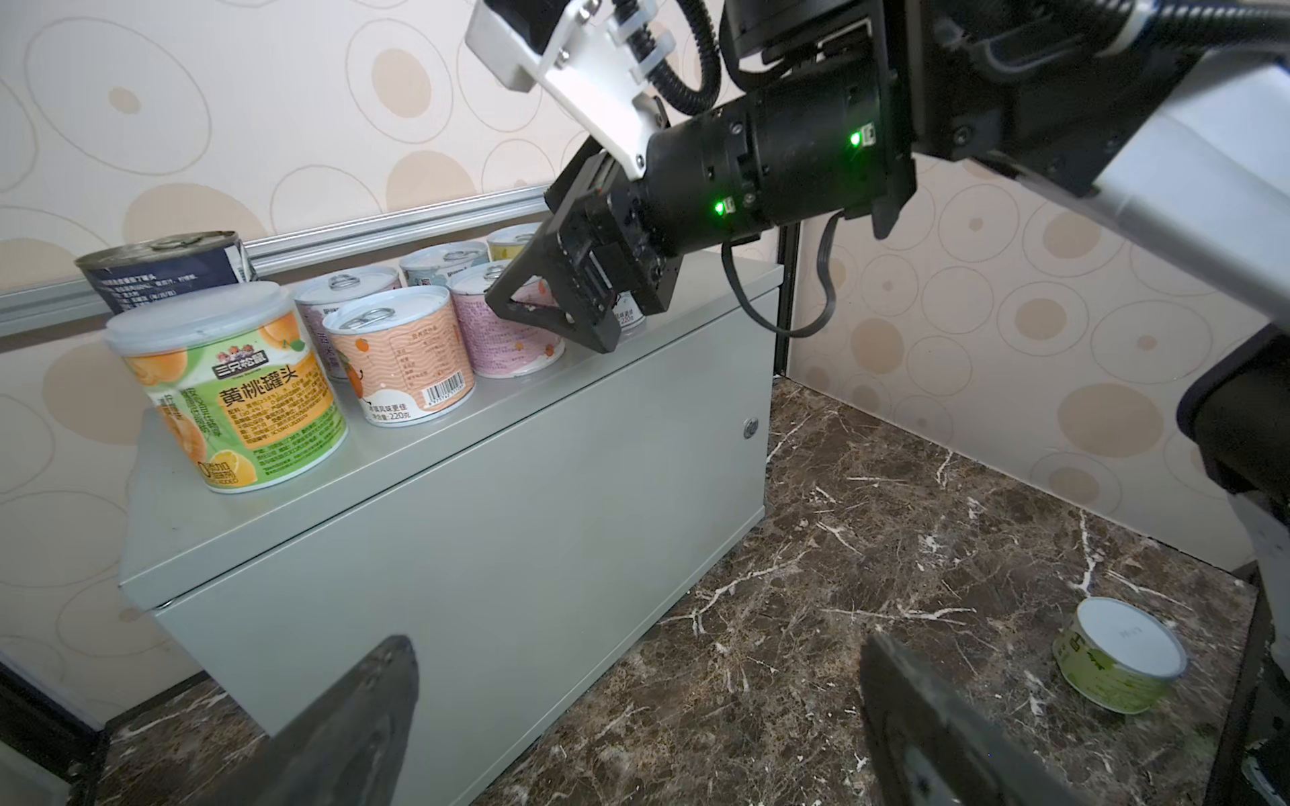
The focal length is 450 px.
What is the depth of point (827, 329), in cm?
95.1
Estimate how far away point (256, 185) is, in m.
0.447
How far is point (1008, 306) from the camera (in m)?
0.681
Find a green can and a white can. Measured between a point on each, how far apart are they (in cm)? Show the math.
Green can: pixel (1122, 656), depth: about 41.1 cm
White can: pixel (333, 289), depth: about 34.1 cm
Difference across the image: about 73.6 cm
Depth difference = 41.1 - 34.1 = 7.0 cm
Total distance = sqrt(difference across the image^2 + depth difference^2) = sqrt(73.6^2 + 7.0^2) = 73.9 cm
